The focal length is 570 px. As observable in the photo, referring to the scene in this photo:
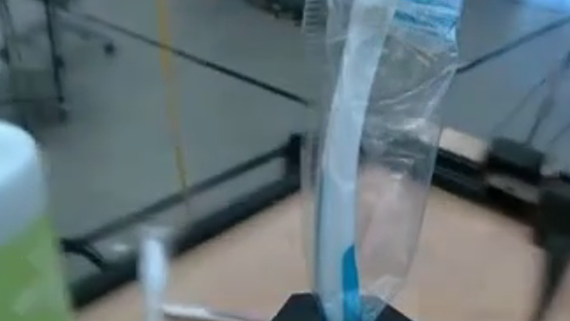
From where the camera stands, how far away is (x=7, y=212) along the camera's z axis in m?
0.29

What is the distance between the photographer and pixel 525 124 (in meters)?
3.10

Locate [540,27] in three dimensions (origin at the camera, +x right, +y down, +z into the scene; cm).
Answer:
(210.2, -108.6, 481.5)

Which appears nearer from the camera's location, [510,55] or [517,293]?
[517,293]

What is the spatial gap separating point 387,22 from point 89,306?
47.5 centimetres

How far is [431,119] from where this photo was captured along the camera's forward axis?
0.10m

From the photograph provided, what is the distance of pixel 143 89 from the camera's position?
3253 millimetres

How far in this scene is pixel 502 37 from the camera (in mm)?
4491

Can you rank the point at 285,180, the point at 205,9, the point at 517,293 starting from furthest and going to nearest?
the point at 205,9
the point at 285,180
the point at 517,293

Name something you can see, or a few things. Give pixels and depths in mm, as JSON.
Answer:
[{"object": "wrapped blue toothbrush", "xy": [352, 157], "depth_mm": 97}]

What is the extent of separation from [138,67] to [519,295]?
3279mm

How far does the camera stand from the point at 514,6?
5318mm

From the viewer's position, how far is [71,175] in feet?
7.82

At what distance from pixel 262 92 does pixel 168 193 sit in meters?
1.18

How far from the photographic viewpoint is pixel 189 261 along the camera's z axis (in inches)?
22.52

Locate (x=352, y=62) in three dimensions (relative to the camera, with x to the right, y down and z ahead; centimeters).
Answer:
(1.1, -1.6, 9.9)

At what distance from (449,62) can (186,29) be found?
4.38m

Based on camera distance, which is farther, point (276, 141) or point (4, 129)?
point (276, 141)
